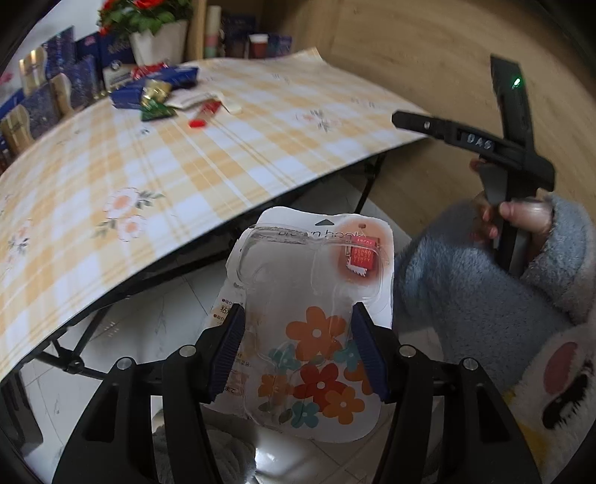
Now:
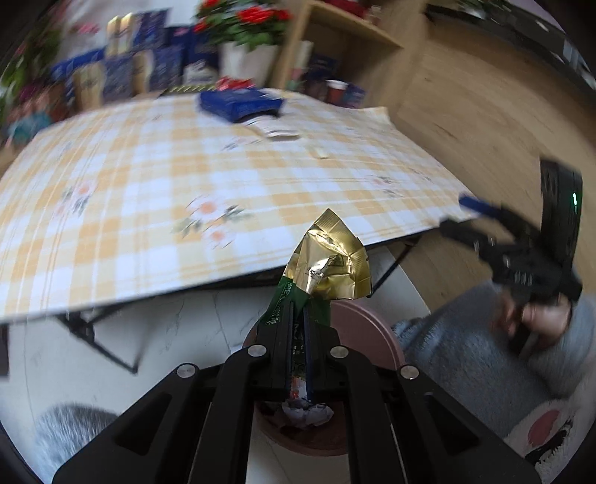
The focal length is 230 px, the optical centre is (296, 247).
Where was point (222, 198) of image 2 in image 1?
[134, 187]
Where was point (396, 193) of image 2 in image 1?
[332, 124]
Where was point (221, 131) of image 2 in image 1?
[135, 121]
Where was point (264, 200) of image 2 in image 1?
[176, 173]
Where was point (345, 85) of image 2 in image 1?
[265, 36]
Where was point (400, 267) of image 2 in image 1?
[370, 201]
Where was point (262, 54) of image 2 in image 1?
[172, 33]
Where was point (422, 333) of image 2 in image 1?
[403, 265]
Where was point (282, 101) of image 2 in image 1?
[197, 69]
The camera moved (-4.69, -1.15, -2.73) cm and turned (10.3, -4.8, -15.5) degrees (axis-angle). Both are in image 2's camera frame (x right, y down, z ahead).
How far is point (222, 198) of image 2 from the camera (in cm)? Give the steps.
Same point in image 1: (134, 187)
Lens distortion: too large to triangulate
Estimated depth ≈ 22.5 cm
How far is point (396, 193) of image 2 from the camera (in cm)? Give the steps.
Same point in image 1: (332, 124)
Lens distortion: too large to triangulate
Estimated depth ≈ 34.1 cm
